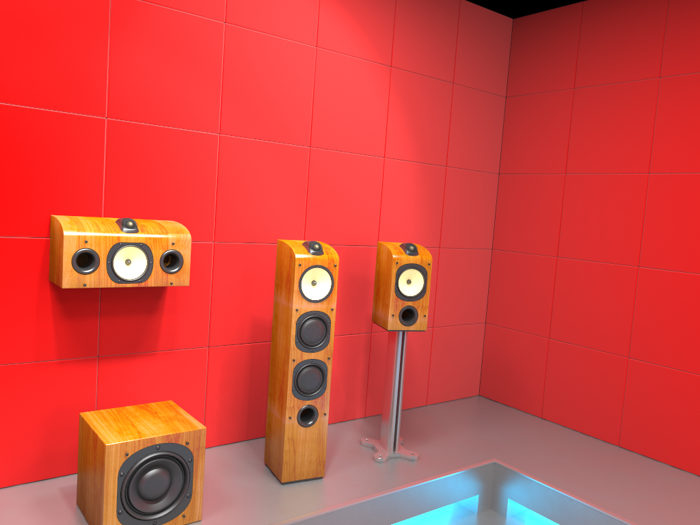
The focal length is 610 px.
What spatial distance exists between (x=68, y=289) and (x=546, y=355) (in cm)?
270

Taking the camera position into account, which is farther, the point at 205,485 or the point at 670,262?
the point at 670,262

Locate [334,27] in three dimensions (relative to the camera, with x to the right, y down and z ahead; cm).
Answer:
(-8, -120, 311)

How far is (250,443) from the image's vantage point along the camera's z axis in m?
3.03

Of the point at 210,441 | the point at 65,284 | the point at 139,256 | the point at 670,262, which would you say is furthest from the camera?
the point at 670,262

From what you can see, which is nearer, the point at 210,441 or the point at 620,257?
the point at 210,441

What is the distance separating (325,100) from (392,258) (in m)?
0.92

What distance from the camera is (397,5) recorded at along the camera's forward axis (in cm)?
334

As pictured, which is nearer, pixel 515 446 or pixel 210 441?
pixel 210 441

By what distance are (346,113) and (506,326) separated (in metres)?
1.76

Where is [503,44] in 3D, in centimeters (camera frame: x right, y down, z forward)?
(99, -140, 389)

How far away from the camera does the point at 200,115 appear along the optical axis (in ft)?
8.95

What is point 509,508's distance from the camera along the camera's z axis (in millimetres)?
2978

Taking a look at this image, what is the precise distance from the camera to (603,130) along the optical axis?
342 cm

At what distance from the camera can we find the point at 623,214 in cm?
333

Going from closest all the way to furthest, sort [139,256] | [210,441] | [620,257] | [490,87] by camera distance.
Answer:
[139,256], [210,441], [620,257], [490,87]

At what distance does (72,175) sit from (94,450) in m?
1.08

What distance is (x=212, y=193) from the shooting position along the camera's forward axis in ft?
9.20

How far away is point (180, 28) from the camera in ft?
8.63

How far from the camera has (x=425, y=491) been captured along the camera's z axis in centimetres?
274

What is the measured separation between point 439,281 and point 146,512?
2.21m

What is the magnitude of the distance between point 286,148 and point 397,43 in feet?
3.09

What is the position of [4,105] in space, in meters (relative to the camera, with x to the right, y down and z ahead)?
(-1.29, -0.59, 2.26)
